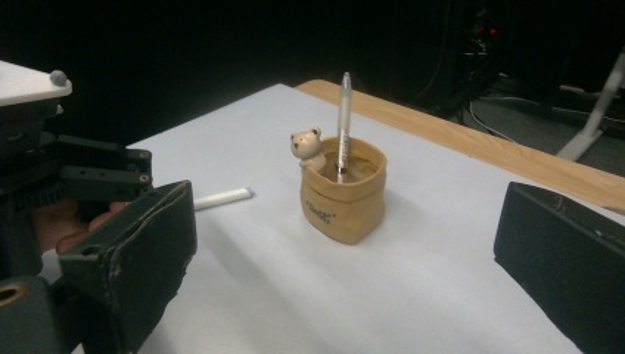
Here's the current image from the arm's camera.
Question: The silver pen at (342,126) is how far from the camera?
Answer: 298 mm.

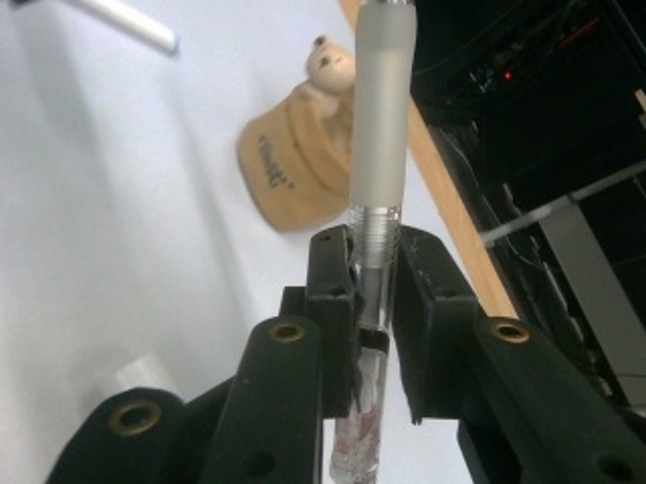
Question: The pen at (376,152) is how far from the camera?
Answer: 81 mm.

